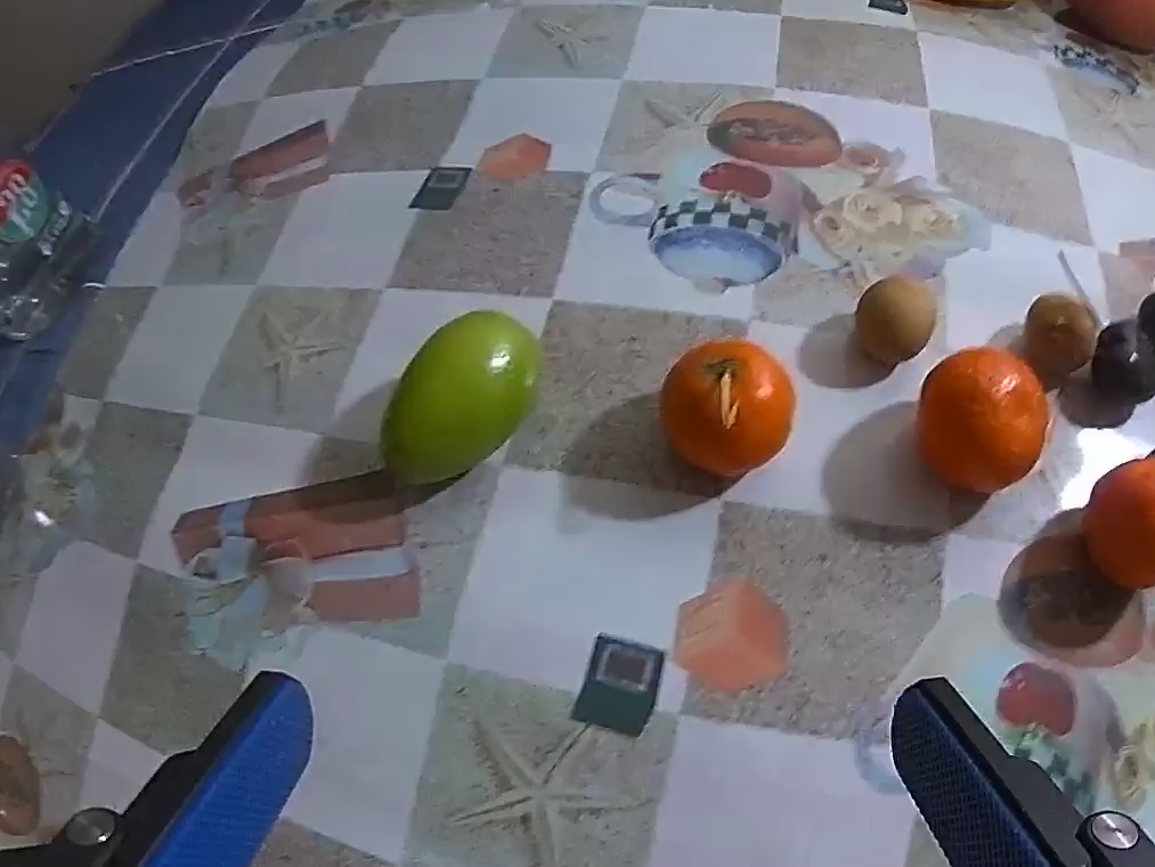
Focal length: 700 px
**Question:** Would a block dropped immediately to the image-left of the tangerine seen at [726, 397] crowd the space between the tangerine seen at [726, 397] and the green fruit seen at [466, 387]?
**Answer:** yes

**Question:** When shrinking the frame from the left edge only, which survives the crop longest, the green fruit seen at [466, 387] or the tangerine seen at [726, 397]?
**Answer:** the tangerine

